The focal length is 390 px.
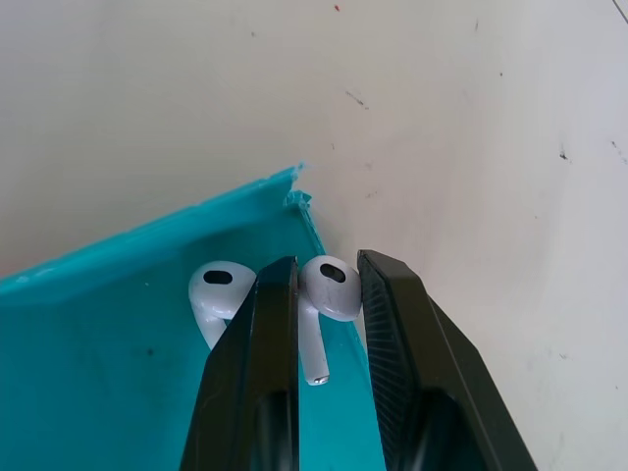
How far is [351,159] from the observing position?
12.0cm

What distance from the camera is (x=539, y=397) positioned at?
13.1cm

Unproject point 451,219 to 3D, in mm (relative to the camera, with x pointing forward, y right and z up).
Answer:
(127, 47, 5)

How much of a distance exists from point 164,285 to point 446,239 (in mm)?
88

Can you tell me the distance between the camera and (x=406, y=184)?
0.125m

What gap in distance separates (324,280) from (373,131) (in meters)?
0.055

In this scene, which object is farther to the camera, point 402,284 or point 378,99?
point 378,99

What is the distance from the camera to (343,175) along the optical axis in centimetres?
11.9

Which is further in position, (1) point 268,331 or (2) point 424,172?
(2) point 424,172

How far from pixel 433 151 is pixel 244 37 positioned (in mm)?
69

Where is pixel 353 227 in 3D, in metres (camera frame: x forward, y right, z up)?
(0.119, 0.014, 0.003)

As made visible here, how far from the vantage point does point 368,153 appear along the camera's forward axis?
122mm

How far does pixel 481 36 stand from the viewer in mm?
136

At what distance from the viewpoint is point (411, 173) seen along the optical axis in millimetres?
125

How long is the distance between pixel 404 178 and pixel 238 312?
76mm

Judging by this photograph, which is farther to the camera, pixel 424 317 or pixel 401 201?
pixel 401 201

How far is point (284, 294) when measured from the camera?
0.074 meters
